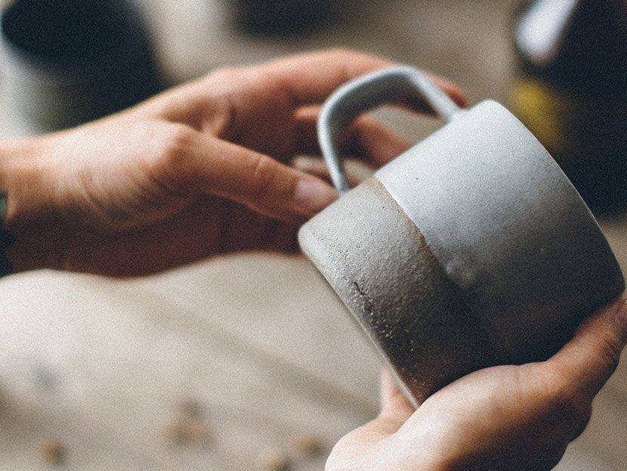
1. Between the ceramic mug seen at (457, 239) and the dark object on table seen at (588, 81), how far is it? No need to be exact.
About 21 centimeters.
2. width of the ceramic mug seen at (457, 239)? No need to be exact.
9 centimeters or so.
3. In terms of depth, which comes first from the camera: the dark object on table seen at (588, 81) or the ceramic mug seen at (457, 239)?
The closer one is the ceramic mug.
